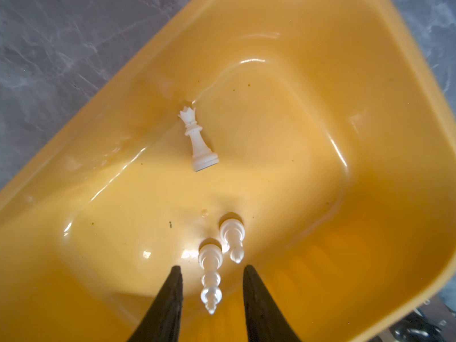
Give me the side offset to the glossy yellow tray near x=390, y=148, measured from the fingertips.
98 mm right.

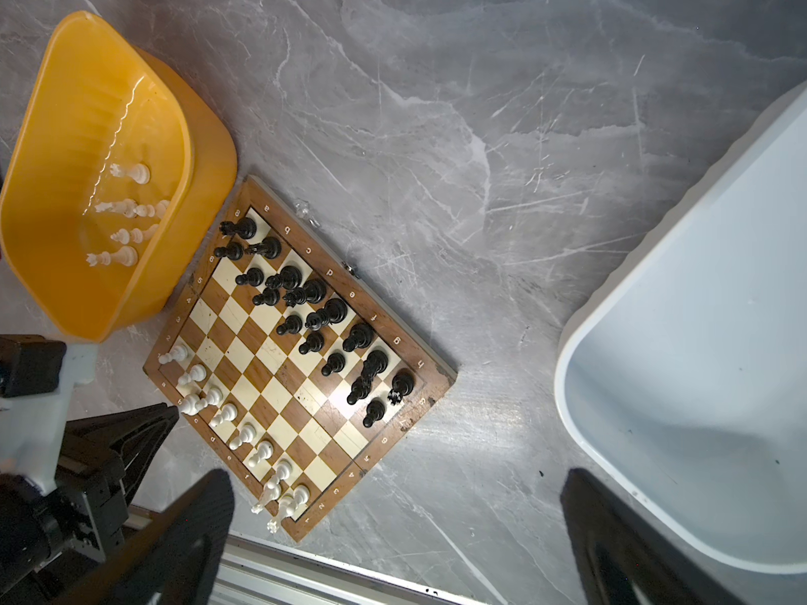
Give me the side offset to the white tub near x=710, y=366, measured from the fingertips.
211 mm right.

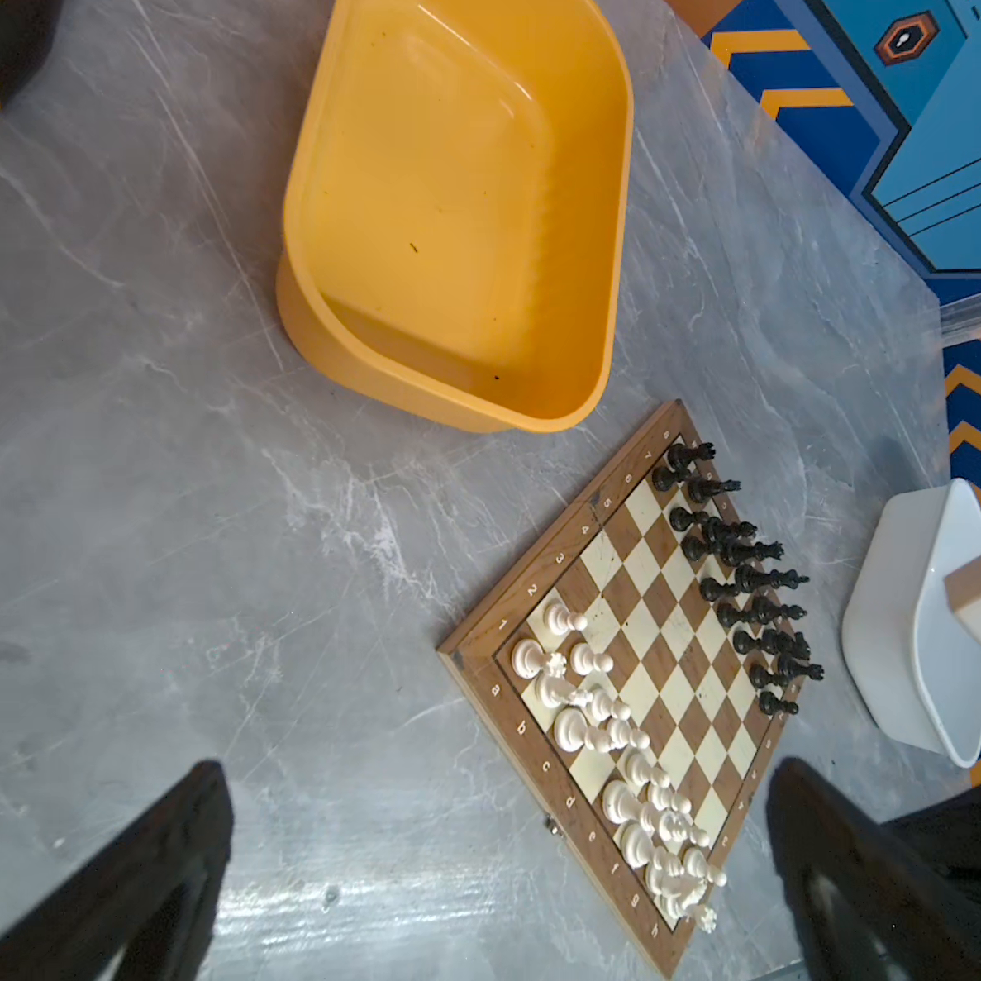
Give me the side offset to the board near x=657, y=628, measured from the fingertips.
102 mm right.

